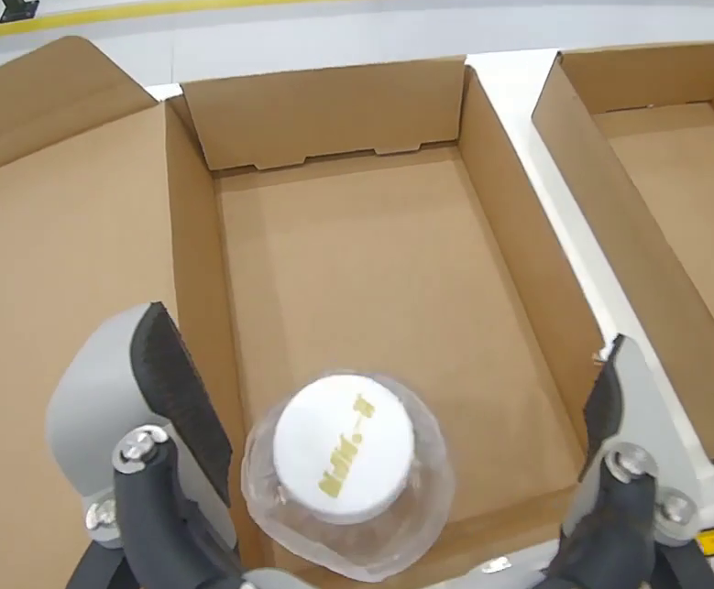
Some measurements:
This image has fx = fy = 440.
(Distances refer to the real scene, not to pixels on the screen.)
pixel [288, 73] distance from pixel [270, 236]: 4.4 inches.
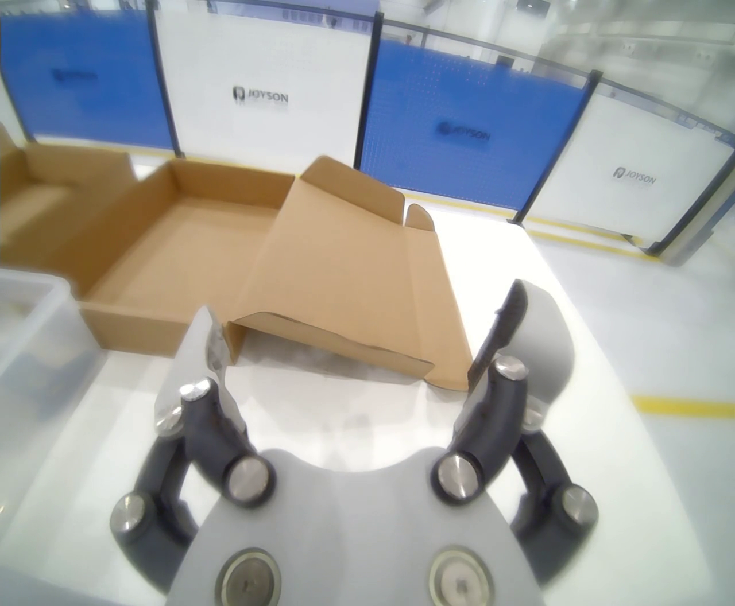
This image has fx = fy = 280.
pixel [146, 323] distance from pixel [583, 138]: 114.0 inches.
